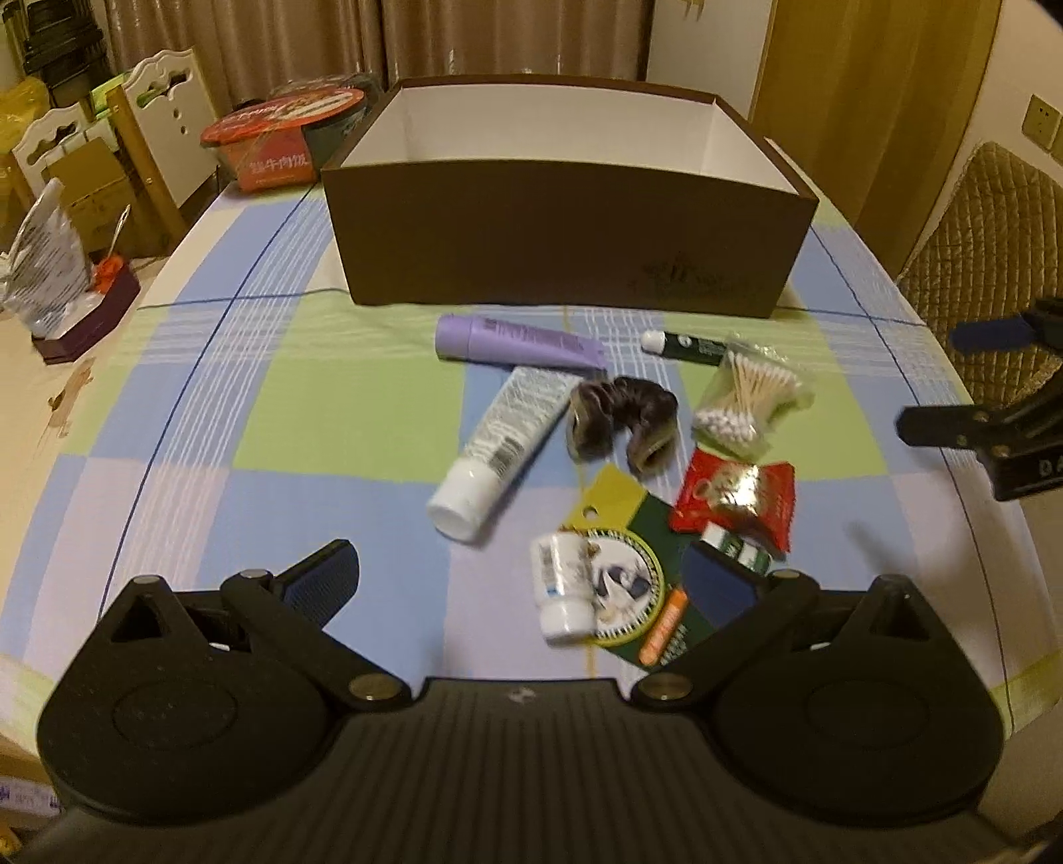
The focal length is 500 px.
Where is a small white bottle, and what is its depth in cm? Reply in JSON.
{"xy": [563, 585], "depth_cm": 21.1}
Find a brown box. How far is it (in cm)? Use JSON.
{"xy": [572, 220], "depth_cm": 30.4}
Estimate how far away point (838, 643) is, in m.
0.06
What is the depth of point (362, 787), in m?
0.04
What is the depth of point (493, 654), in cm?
21.6
